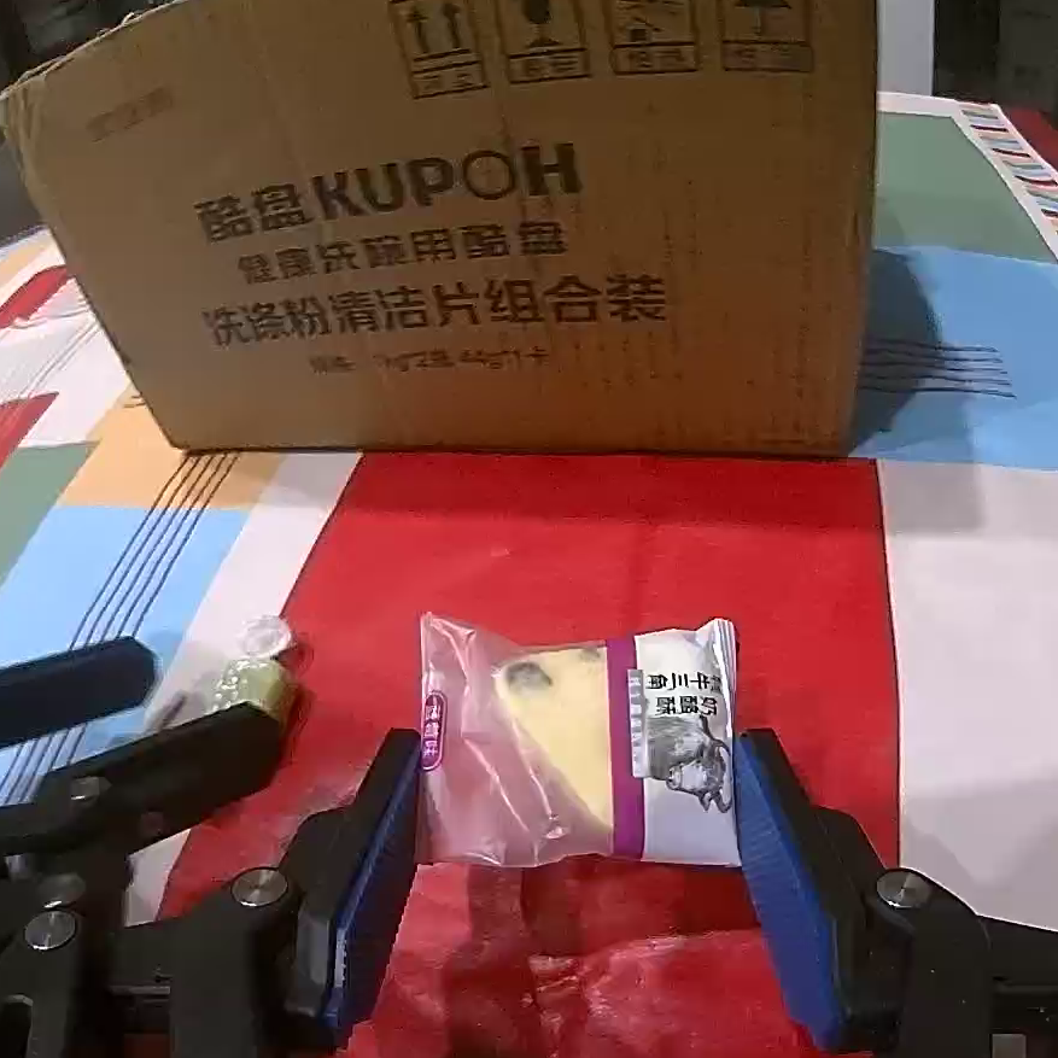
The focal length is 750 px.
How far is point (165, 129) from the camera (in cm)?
14.3
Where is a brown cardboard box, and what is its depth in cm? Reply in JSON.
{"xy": [510, 168], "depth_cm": 14.6}
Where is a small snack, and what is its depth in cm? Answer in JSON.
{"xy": [557, 750], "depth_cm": 11.1}
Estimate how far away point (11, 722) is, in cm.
13.1
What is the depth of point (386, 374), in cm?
20.2
